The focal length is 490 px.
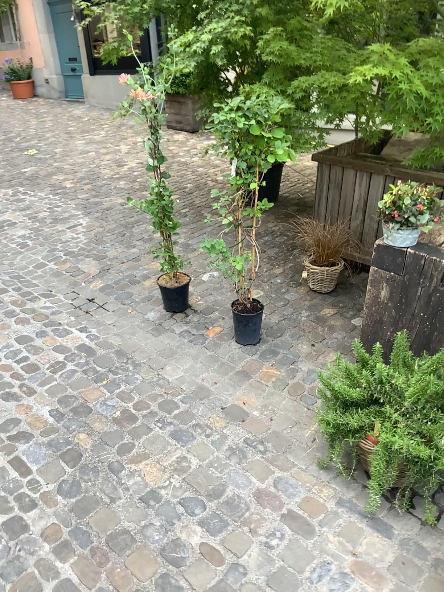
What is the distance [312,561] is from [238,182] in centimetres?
159

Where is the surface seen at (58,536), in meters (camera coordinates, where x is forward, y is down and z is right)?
(1.66, 0.83, -0.55)

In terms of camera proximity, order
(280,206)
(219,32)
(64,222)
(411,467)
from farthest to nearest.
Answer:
(280,206)
(64,222)
(219,32)
(411,467)

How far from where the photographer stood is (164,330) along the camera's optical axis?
9.42 ft

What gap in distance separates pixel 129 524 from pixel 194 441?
450mm

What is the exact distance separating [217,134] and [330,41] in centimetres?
133

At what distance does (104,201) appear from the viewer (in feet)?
16.2

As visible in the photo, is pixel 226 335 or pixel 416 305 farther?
pixel 226 335

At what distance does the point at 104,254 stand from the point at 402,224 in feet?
8.22

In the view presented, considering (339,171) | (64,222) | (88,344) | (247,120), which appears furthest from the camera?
(64,222)

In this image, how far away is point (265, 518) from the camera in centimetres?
172

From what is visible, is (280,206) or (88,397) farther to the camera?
(280,206)

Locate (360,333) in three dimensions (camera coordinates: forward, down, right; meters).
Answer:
(2.23, 0.20, 0.63)

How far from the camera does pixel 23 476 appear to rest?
1.89 metres

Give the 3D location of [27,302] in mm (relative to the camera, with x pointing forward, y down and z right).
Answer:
(3156, 86, -1241)

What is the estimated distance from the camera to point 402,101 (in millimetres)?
2396

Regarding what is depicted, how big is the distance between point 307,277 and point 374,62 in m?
1.45

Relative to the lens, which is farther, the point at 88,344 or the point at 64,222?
the point at 64,222

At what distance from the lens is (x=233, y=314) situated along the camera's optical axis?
2.68 meters

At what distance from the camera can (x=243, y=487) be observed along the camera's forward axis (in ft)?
6.02

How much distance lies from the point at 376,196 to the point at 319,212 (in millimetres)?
447

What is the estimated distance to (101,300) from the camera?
3.19m

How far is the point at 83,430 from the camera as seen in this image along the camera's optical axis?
2.11 m
